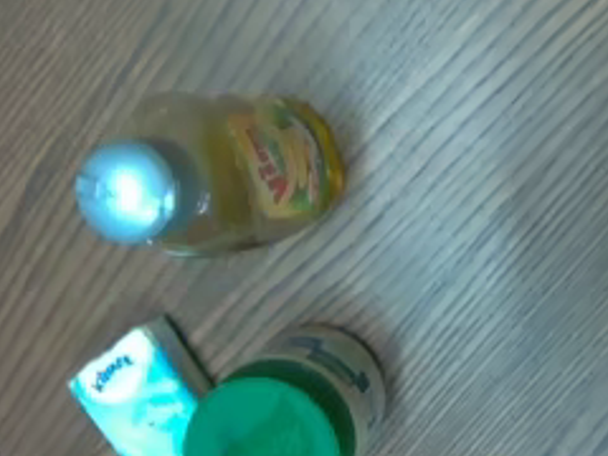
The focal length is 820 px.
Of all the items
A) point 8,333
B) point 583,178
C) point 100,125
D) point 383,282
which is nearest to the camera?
point 583,178

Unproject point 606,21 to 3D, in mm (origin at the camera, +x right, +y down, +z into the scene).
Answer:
(136, -93, 351)

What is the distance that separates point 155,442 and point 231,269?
0.293 ft

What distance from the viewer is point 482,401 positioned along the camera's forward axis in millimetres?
391

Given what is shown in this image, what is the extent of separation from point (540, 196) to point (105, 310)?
23.0cm

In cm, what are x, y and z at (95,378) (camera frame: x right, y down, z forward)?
(-9.9, 7.2, 42.2)

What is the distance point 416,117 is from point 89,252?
184mm

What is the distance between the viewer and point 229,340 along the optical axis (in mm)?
427

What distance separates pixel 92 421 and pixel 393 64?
0.802 feet

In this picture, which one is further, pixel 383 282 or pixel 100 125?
pixel 100 125

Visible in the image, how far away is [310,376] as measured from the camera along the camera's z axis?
13.31 inches

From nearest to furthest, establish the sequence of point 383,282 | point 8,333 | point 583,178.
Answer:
point 583,178 < point 383,282 < point 8,333

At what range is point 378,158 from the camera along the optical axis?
1.283 ft

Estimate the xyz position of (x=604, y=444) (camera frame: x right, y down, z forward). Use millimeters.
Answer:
(141, 102, 376)

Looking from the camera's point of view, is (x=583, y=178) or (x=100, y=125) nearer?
(x=583, y=178)

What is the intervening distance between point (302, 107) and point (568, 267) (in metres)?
0.145

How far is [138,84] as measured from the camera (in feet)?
1.390

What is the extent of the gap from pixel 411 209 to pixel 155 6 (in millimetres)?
162

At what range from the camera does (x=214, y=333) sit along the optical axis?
42.9cm

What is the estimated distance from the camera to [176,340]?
0.426 m

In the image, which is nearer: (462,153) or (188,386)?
(462,153)

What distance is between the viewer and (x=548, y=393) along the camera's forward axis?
381mm

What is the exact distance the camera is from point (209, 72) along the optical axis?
411mm
